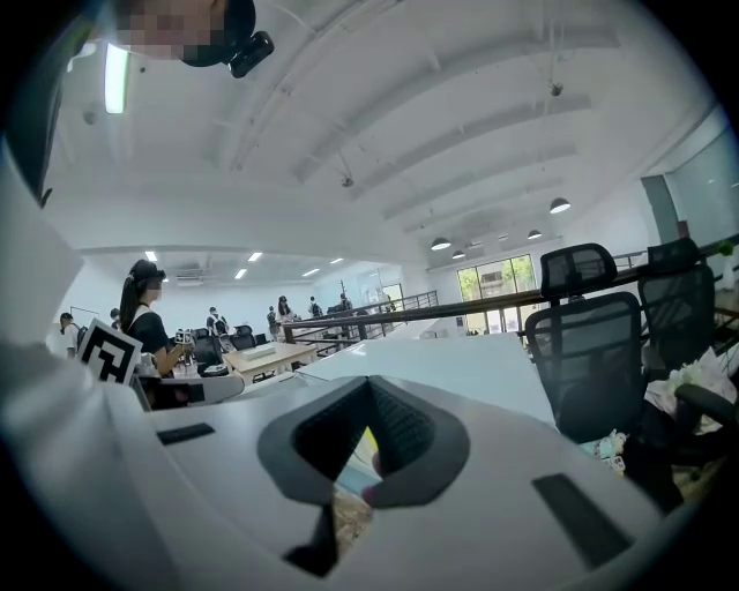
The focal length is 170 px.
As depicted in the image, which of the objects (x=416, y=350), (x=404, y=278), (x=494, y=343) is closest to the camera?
(x=494, y=343)

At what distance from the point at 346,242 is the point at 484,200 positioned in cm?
383.6

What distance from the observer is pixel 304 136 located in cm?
198.2

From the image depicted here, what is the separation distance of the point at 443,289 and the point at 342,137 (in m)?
4.70

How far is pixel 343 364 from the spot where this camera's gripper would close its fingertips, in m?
0.28

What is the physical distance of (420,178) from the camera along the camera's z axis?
339.1cm

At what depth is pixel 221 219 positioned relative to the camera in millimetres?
1923

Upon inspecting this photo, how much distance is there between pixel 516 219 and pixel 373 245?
177.24 inches

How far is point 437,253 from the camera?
17.825 feet

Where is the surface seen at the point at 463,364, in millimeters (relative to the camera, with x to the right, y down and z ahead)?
(153, 119, 253)

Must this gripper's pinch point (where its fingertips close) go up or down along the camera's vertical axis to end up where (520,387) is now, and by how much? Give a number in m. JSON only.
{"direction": "down", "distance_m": 0.058}

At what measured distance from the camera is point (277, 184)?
2.62 metres

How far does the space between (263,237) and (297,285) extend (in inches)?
110.80

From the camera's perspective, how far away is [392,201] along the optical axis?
4.15 m

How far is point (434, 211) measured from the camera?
14.726 ft

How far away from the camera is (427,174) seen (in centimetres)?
328.7

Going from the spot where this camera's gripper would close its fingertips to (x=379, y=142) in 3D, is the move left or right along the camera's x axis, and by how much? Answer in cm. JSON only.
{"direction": "right", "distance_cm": 16.7}

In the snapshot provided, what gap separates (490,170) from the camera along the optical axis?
2.98 metres

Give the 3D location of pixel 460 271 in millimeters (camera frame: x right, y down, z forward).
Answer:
(2931, -632, 5281)

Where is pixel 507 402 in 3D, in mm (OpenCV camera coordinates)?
(144, 116, 136)

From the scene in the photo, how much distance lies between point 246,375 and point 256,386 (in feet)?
4.30

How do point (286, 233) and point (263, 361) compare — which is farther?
point (286, 233)

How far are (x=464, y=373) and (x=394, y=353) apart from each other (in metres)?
0.18

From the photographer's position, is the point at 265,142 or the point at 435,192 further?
the point at 435,192

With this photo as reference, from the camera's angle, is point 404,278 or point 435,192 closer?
point 435,192

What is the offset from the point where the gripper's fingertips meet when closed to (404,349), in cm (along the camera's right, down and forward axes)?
(9.0, 8.5, 29.3)

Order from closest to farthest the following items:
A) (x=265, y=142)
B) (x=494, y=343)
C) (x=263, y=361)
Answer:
(x=494, y=343)
(x=263, y=361)
(x=265, y=142)
